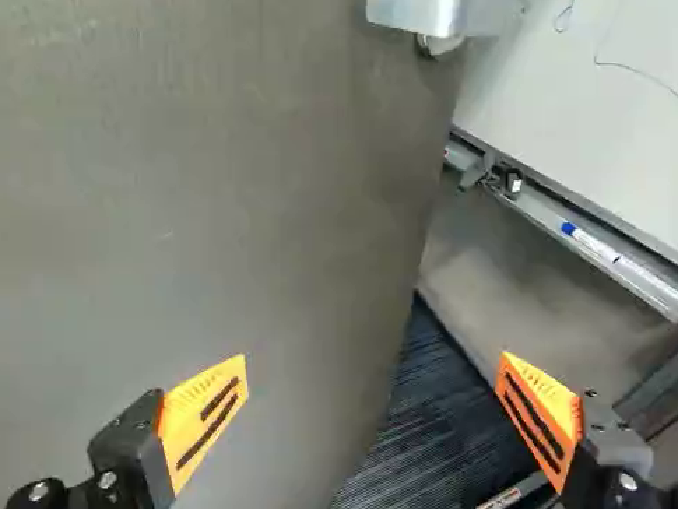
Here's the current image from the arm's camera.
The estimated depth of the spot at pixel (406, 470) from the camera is 89 centimeters.
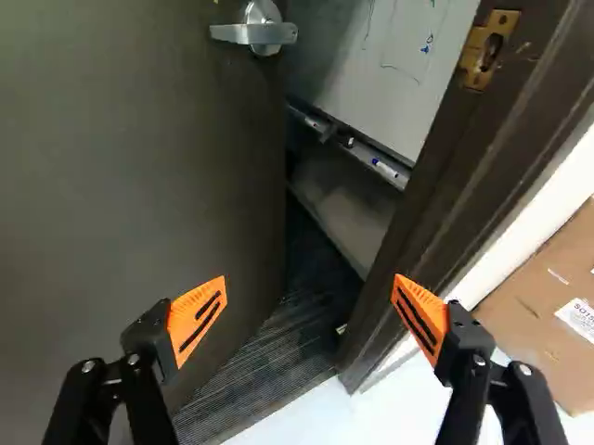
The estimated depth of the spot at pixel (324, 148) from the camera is 134 centimeters.
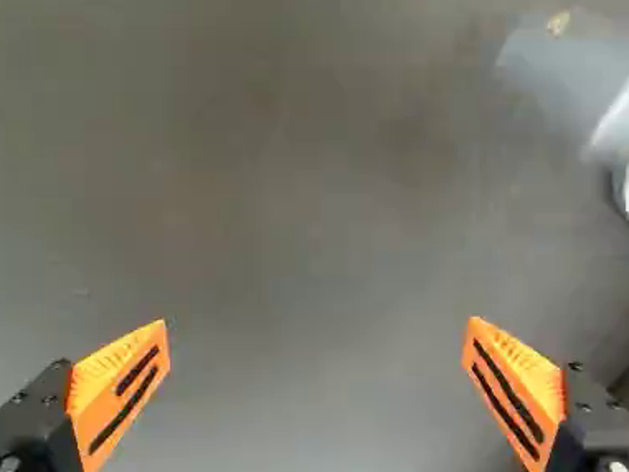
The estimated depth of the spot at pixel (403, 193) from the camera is 18 centimeters.
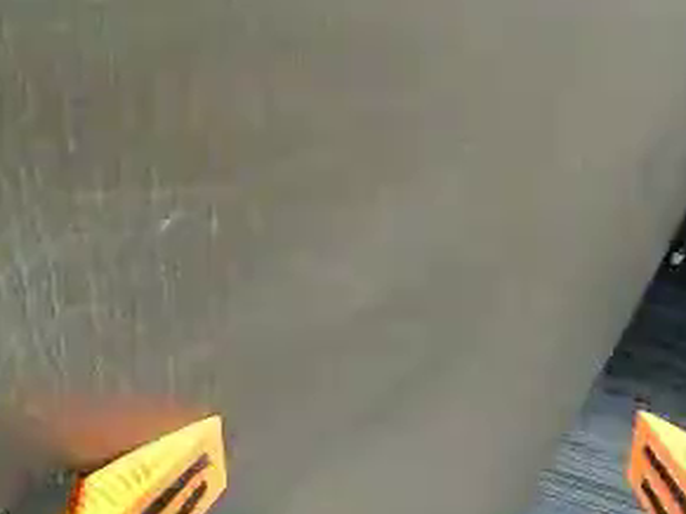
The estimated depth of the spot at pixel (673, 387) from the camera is 134 centimeters.
